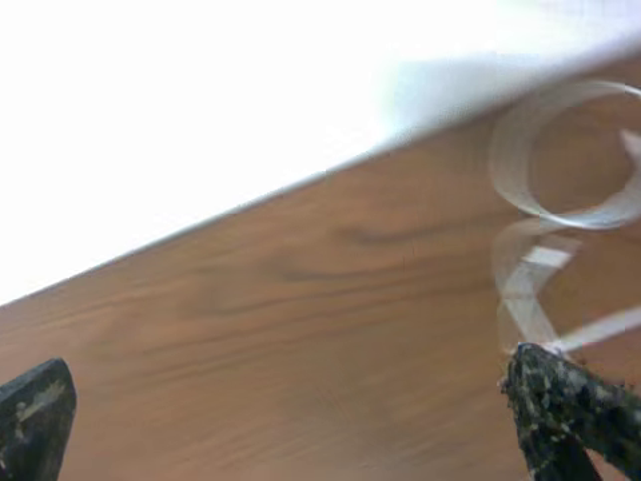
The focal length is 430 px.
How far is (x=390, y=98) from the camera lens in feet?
1.220

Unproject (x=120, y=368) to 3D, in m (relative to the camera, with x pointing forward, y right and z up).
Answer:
(0.440, -0.211, -0.135)

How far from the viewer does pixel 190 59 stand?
0.285m

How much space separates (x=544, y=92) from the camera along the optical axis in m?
0.389

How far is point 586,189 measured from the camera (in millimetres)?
353

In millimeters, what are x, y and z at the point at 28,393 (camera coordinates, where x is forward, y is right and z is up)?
(74, -54, -28)

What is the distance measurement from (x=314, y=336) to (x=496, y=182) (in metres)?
0.202

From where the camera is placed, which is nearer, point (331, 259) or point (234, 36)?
point (234, 36)

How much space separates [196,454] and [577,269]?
0.349m

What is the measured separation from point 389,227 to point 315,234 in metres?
0.069

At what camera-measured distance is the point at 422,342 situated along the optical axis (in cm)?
35.3

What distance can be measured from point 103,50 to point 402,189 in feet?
0.869

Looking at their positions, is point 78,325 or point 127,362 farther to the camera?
point 78,325

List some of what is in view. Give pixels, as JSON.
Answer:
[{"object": "blurred white cable", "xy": [584, 174]}]

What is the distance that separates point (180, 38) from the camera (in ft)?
0.882

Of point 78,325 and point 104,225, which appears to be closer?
point 104,225

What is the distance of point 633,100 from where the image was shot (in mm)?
363

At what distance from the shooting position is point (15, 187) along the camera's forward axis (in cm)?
35.1
